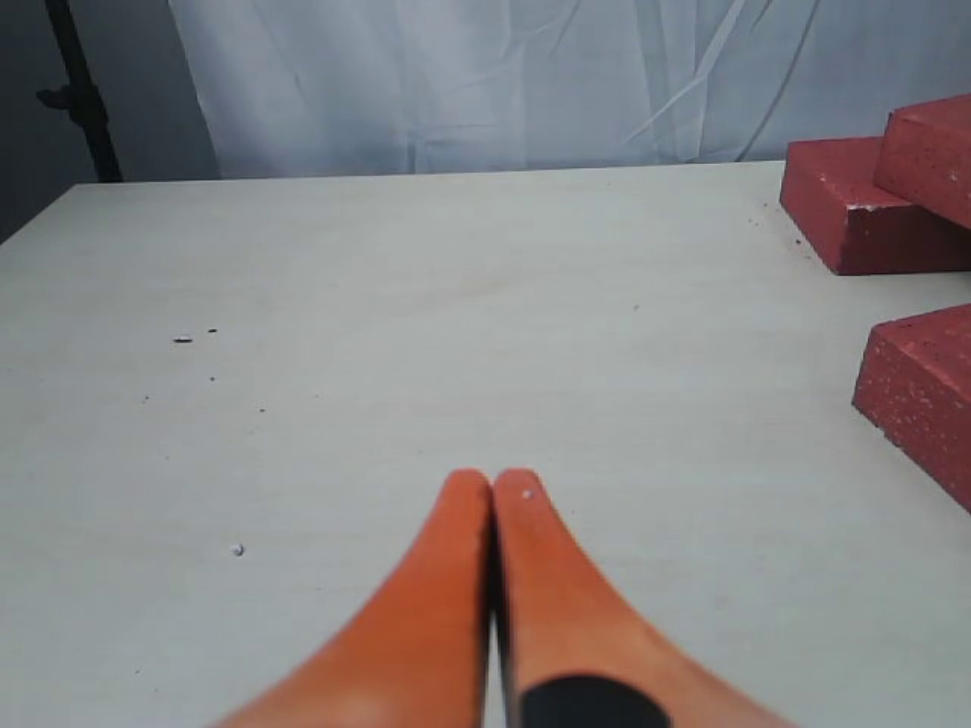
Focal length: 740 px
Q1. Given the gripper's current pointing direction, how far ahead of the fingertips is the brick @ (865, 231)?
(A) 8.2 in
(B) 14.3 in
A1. (B) 14.3 in

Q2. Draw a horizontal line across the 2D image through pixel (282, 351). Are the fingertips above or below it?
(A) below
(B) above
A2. (A) below

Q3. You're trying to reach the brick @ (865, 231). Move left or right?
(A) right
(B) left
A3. (A) right

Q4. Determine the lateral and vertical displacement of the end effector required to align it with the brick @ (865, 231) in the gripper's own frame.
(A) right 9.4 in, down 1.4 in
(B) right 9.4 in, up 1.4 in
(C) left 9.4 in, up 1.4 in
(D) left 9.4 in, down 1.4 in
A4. (A) right 9.4 in, down 1.4 in

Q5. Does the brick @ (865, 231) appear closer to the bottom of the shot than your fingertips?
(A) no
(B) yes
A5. (A) no

